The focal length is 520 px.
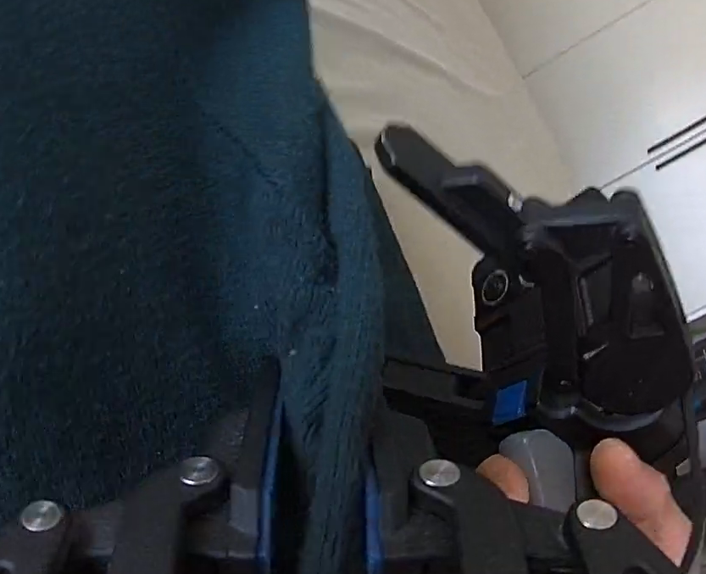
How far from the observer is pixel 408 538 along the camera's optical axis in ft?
0.243

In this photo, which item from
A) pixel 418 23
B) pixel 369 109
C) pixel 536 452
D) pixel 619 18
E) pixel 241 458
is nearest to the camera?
pixel 241 458

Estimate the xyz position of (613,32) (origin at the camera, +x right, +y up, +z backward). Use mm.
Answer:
(922, 849, -1493)

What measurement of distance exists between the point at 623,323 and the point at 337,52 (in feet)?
1.106

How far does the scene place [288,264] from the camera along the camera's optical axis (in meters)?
0.134

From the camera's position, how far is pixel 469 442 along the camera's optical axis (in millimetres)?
215

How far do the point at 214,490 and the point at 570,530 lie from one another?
0.056 metres

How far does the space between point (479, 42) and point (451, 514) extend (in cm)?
94.1

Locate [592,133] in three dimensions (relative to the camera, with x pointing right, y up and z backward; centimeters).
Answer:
(82.4, 50.0, -159.0)

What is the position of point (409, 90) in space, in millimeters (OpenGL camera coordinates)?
(58, 191, -485)

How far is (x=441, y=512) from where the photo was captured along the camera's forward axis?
7.8cm

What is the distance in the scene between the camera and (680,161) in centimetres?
141.3

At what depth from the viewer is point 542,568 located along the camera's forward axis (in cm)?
6.7

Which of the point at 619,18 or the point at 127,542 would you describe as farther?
the point at 619,18

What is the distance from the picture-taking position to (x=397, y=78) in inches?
18.77

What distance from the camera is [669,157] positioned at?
1434 mm

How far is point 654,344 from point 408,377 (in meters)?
0.100

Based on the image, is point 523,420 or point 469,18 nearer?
point 523,420

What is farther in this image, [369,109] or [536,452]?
[369,109]

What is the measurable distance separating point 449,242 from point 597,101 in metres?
1.492

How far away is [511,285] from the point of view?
24.2 cm

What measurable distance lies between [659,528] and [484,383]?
0.323ft

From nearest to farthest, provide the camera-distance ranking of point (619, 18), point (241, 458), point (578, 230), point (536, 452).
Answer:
point (241, 458)
point (578, 230)
point (536, 452)
point (619, 18)
